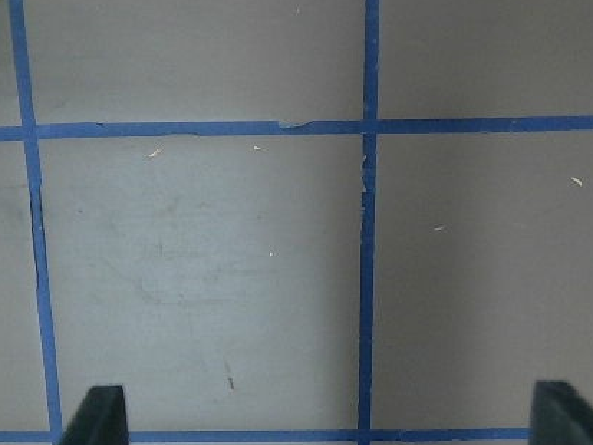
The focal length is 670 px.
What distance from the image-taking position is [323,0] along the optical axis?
1.486 ft

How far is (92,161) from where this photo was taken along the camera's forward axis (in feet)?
1.55

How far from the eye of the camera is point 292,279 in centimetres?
49.3

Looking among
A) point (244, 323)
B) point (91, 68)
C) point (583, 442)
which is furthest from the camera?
point (244, 323)

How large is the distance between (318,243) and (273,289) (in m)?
0.05

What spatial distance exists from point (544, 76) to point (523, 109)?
0.085 ft

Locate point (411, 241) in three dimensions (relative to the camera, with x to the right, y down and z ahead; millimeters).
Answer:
(83, 14, 489)

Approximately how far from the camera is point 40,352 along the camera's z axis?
0.50 m

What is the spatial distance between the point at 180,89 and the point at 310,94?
90 millimetres

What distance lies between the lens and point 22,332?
499 mm

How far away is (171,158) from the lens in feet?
1.55

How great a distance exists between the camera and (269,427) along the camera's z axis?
518 millimetres

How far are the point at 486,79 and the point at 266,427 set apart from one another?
0.996 ft

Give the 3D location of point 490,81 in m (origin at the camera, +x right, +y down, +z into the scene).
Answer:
(0.133, -0.097, 0.466)

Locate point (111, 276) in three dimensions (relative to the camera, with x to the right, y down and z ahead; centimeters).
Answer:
(-13.6, 4.0, 49.1)

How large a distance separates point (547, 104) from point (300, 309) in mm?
227

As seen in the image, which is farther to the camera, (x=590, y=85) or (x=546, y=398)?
(x=590, y=85)

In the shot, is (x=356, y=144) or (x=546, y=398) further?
(x=356, y=144)

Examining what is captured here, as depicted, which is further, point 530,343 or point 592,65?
point 530,343

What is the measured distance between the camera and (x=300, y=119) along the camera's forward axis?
46.9cm

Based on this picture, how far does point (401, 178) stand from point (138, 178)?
0.613 feet

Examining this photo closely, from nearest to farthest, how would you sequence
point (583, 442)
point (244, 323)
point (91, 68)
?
point (583, 442)
point (91, 68)
point (244, 323)

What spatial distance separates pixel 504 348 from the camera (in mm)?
507
